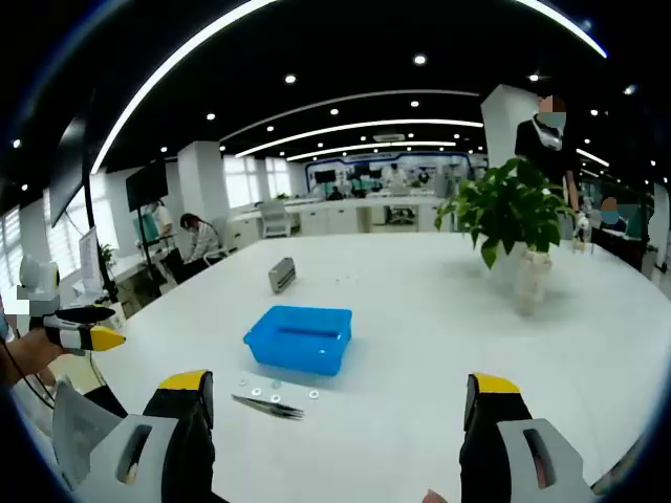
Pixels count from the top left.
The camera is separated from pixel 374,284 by 56 centimetres.
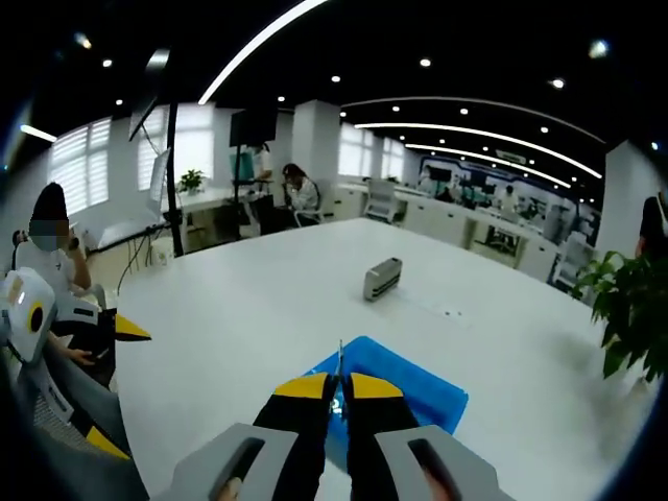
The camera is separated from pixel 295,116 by 365 centimetres.
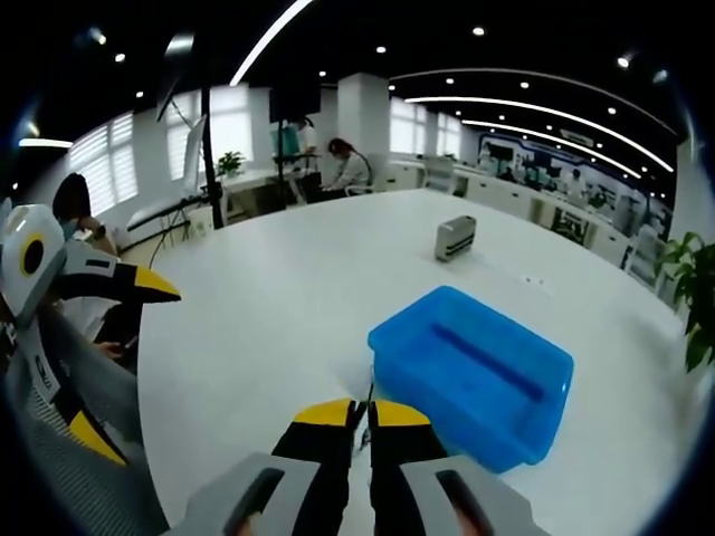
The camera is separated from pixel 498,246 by 50 centimetres.
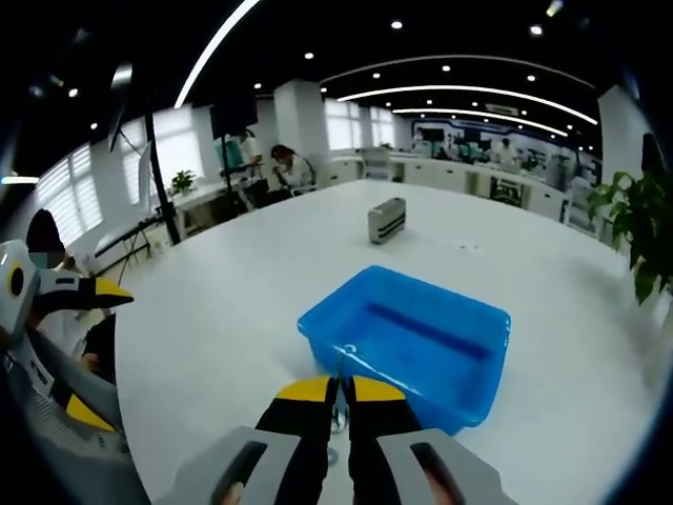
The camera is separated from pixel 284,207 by 73 centimetres.
